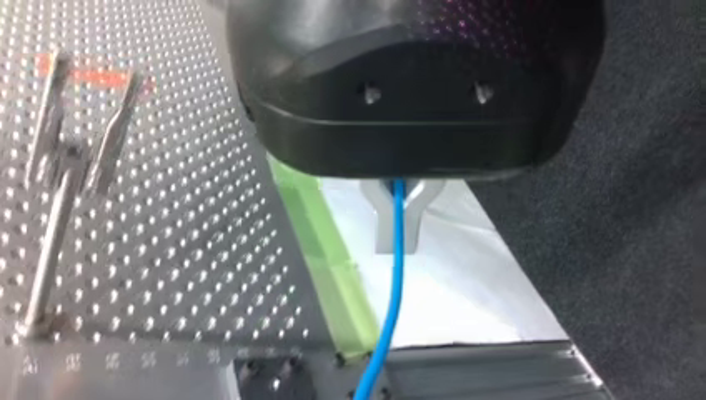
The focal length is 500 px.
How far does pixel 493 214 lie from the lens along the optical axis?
713 millimetres

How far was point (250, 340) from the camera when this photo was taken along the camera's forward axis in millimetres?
347

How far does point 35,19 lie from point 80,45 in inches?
1.91

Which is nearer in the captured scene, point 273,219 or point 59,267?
point 59,267

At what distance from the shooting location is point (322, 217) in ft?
1.605

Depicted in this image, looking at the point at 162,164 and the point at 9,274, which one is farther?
the point at 162,164

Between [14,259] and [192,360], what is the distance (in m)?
0.122

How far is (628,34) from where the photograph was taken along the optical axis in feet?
2.046

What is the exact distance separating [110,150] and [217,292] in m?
0.167

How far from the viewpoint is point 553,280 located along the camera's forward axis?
2.034ft

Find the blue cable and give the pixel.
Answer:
(395,284)

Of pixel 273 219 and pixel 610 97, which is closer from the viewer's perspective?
pixel 273 219

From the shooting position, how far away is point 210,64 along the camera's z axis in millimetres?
597

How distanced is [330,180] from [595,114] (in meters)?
0.356

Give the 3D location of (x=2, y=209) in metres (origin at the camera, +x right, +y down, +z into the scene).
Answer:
(-0.227, -0.004, 0.322)

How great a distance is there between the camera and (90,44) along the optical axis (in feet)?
1.641

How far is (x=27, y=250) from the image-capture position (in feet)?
1.019

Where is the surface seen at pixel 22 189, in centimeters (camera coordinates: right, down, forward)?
(-22.5, -1.8, 34.0)
